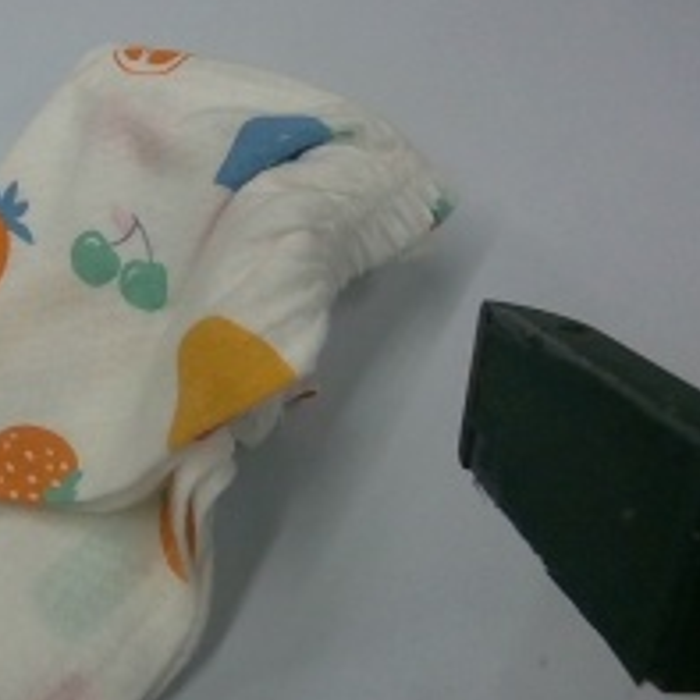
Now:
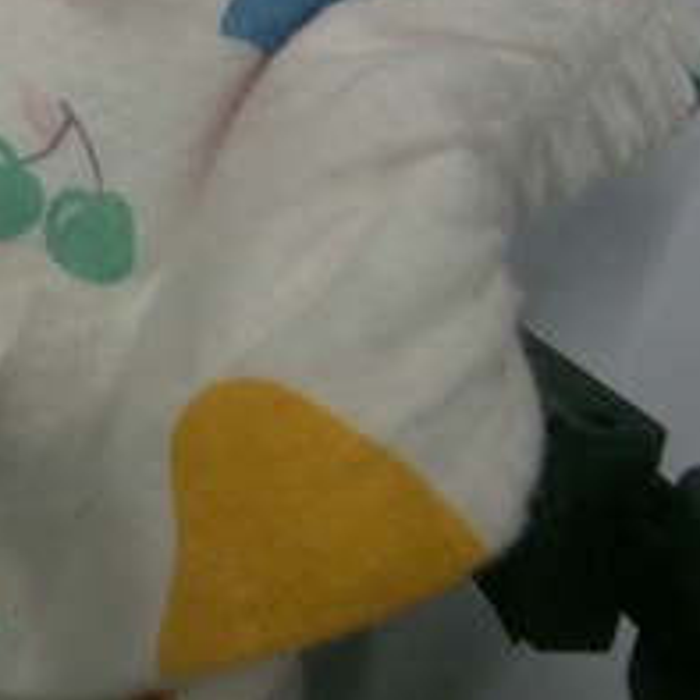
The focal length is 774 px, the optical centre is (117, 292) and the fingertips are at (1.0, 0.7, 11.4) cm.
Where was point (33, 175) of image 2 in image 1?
[115, 252]
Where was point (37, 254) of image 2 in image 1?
[115, 294]
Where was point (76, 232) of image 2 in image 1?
[137, 283]
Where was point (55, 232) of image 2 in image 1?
[125, 282]
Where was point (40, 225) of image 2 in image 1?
[117, 278]
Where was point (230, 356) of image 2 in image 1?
[206, 313]
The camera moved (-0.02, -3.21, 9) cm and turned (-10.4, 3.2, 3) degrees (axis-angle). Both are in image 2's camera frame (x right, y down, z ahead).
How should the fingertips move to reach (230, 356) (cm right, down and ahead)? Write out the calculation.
Match in image 1: (206, 313)
Lens distortion: small
Without the rotation = (206, 313) rotated by (10.4, -3.2, -3) degrees = (160, 168)
Parallax in y = 168 − 356 = -188 px
Pixels from centre = 168 − 292 = -124 px
Depth = (focal length × move down − pixels from centre × move ahead) / parallax = (774 × (-3.21) − (-124) × 9) / (-188) = (-2484.54 − (-1116)) / (-188) = -1368.54 / (-188) = 7.3 cm
Right of the camera = (x − centre x) × depth / focal length = (230 − 117) × 7.3 / 774 = 1.1 cm
Down from the camera = (y − centre y) × depth / focal length = (356 − 292) × 7.3 / 774 = 0.6 cm
From the fingertips = (right, down, depth) − fingertips = (1.1, 0.6, 7.3) − (1.0, 0.7, 11.4) = (0.1, -0.1, -4.1) cm
Is that point where the fingertips would close? maybe
